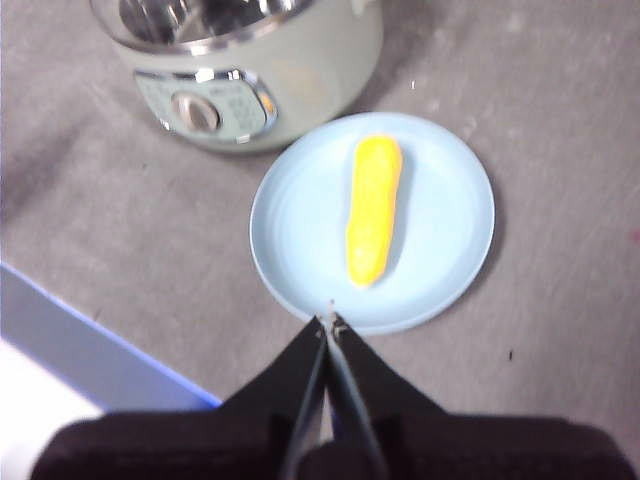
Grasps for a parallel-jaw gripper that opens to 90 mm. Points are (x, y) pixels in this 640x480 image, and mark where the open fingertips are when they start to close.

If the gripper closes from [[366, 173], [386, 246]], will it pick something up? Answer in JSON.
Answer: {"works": false, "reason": "too_narrow"}

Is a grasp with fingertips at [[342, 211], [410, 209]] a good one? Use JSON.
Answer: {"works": true}

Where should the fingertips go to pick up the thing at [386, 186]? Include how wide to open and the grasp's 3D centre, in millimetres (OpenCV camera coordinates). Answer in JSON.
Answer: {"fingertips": [[343, 217], [408, 218]], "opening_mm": 56, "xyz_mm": [40, -18, 384]}

